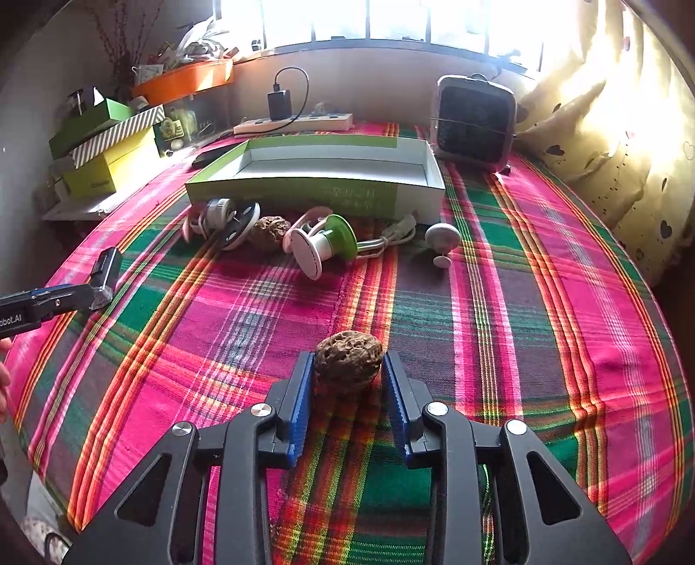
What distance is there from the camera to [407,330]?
0.143m

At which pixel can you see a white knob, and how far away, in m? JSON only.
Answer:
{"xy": [442, 237], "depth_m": 0.171}

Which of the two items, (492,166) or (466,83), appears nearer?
(466,83)

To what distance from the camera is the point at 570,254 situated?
0.192 m

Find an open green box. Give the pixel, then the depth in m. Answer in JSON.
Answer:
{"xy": [304, 191], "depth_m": 0.206}

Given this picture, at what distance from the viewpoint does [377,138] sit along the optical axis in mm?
288

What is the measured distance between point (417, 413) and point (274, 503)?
0.072 m

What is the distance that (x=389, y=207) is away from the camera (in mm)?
204

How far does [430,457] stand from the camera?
0.206ft

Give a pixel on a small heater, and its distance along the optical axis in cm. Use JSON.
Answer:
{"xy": [474, 122], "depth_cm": 26.7}

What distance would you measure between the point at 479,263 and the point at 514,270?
3.0 centimetres

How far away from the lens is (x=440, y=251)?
0.581 feet

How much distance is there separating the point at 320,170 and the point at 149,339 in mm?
252

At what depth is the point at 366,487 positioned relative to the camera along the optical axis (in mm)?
88

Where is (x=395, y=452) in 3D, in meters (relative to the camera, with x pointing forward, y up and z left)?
(0.098, -0.069, -0.022)

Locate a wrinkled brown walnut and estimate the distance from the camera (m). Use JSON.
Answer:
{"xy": [349, 363], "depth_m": 0.102}

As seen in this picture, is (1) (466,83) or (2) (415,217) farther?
(1) (466,83)

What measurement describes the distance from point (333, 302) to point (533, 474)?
0.436 ft

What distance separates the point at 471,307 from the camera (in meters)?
0.152

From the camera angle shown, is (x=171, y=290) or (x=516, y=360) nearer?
(x=516, y=360)

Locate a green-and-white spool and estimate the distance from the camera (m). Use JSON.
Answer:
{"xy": [324, 246], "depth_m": 0.159}

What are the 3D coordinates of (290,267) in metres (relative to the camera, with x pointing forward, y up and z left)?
(0.180, 0.017, 0.037)
